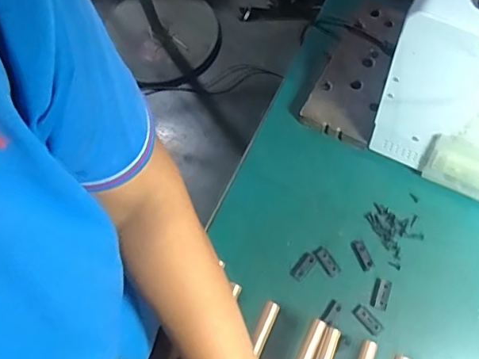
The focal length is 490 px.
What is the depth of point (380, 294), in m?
0.57
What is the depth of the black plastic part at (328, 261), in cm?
59.6
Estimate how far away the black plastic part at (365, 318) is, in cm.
56.5
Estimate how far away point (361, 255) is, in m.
0.60
